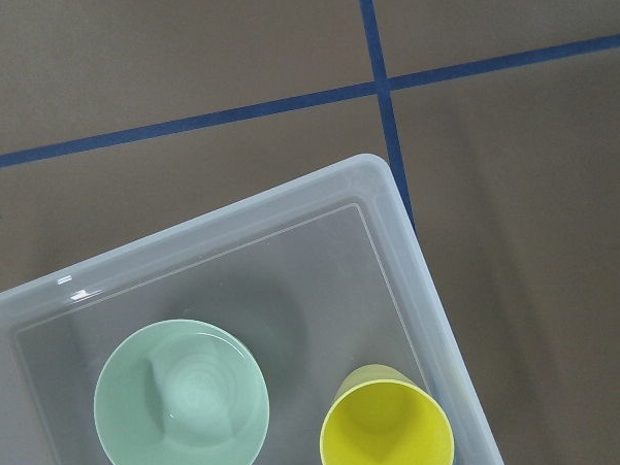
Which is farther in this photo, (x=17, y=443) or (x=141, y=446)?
(x=17, y=443)

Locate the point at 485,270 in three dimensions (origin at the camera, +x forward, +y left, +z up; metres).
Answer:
(0.359, -0.131, -0.029)

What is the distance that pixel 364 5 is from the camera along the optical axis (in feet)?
1.222

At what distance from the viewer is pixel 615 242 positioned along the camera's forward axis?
355mm

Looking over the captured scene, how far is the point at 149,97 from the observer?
1.241 feet

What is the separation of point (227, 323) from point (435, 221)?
0.176 m

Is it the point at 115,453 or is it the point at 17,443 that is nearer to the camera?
the point at 115,453

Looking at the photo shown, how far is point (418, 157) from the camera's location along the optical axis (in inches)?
14.38

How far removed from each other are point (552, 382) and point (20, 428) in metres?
0.408

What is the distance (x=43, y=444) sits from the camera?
1.210 feet

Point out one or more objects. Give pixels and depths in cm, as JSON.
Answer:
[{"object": "yellow cup", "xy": [386, 436], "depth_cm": 33.9}, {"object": "mint-green bowl", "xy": [183, 399], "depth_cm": 36.1}, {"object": "frosted box", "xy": [292, 258], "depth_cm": 36.6}]

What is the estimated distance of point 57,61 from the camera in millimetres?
383

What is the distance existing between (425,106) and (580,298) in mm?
184

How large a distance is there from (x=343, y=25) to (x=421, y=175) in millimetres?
131

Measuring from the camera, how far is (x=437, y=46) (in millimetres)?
368

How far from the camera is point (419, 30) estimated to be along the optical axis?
36.9 cm

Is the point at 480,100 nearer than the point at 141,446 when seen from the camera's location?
No

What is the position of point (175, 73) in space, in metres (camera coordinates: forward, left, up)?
(0.378, 0.105, 0.124)
